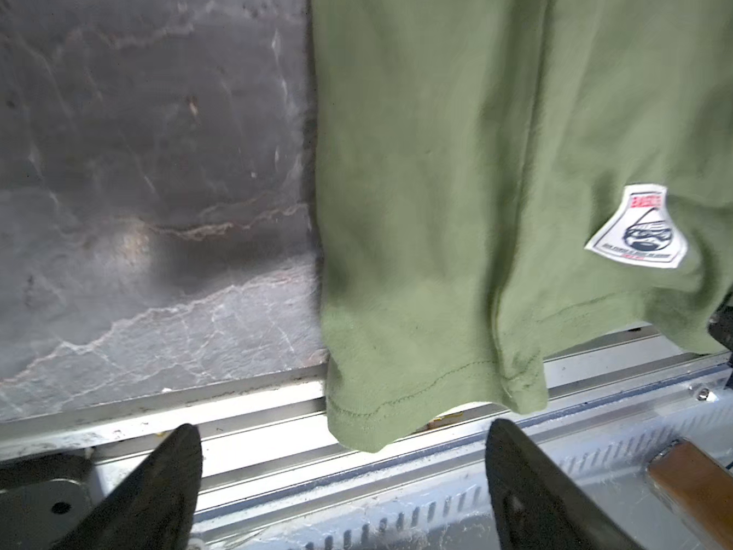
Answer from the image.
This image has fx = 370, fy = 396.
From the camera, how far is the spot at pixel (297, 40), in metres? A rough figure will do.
Estimated at 0.11 metres.
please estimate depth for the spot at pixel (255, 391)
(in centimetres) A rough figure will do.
That's 16 centimetres.
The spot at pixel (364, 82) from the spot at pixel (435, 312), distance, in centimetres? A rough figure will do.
Somewhere around 9 centimetres.
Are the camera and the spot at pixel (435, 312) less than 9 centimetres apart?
No.
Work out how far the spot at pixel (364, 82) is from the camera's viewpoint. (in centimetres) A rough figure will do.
Maybe 11 centimetres.
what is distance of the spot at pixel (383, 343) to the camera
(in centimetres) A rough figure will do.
About 15 centimetres.
